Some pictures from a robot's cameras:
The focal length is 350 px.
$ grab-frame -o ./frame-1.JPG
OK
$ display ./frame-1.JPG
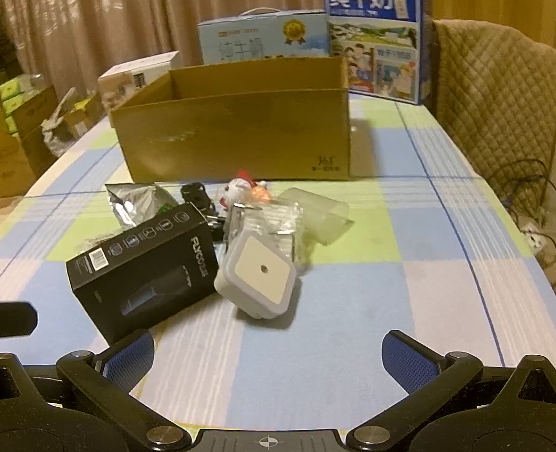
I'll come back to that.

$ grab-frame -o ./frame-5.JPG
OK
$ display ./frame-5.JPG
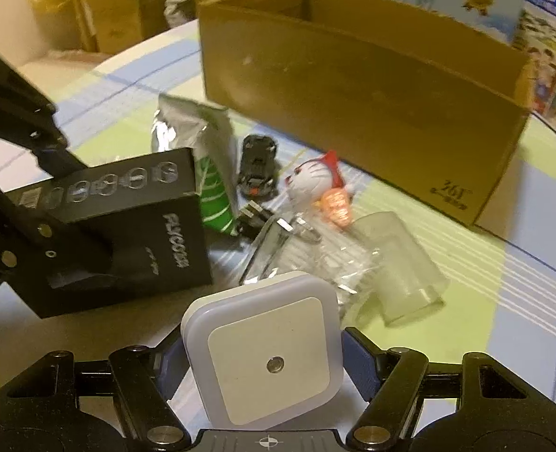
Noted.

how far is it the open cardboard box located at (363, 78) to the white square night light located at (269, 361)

23.7 centimeters

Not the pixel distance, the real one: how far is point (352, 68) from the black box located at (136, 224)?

20.9 centimeters

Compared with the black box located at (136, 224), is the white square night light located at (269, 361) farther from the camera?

No

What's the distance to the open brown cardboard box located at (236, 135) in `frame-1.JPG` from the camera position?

45.2 centimeters

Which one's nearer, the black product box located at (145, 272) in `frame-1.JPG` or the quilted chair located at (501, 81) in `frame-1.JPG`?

The black product box

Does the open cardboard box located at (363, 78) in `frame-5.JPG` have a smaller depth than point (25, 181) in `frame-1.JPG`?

Yes

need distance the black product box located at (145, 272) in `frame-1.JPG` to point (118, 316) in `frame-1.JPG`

4.8 centimeters

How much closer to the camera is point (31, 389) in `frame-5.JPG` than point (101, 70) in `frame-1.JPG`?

152.6 centimeters

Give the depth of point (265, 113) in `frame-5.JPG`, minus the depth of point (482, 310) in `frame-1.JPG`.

8.6 centimeters

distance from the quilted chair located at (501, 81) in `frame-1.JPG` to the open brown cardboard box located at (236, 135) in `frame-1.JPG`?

71.4 centimeters

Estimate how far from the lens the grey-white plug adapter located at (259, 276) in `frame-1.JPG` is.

28.7 centimeters

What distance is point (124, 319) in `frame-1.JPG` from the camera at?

27.7 centimeters

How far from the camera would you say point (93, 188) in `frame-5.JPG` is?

17.0 centimeters

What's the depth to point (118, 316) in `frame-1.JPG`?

27.1 centimeters

